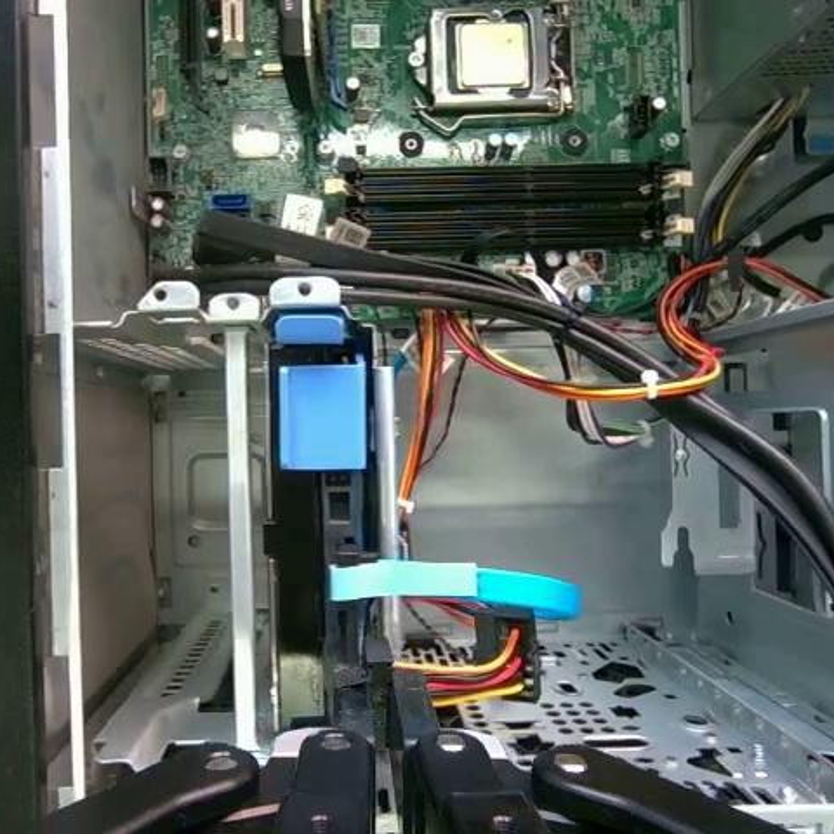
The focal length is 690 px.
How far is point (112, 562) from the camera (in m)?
0.252
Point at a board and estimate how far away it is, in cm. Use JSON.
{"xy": [626, 39], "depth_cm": 31.5}
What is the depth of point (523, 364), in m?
0.327
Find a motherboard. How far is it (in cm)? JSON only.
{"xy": [506, 134], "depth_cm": 31.2}
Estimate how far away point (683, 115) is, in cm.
32.1
